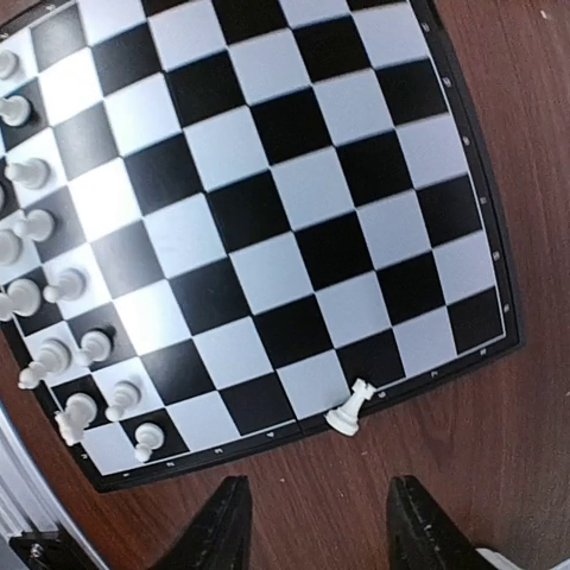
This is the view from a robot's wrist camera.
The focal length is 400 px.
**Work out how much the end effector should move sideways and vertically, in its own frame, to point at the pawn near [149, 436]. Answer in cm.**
9.0 left, 6.7 down

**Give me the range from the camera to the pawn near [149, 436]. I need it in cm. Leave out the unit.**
19.4

